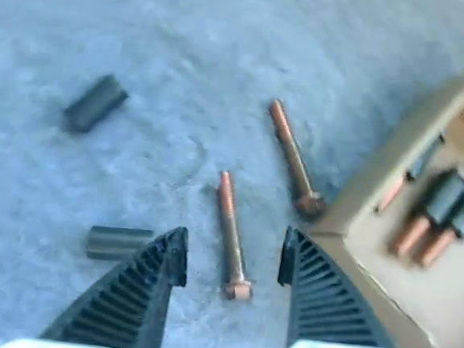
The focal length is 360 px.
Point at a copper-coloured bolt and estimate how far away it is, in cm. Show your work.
Location: (236, 289)
Endpoints: (231, 178), (238, 299)
Apparent size = sqrt((238 - 231)^2 + (299 - 178)^2) = 121 px
Real size ≈ 7.0 cm
Distance from the camera = focal length * real size / apparent size = 360 * 7.0 / 121 = 20.8 cm
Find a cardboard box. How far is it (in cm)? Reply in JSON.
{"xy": [418, 303], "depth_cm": 23.2}
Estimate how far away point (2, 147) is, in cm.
20.5
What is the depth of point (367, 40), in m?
0.264
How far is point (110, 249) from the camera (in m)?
0.194
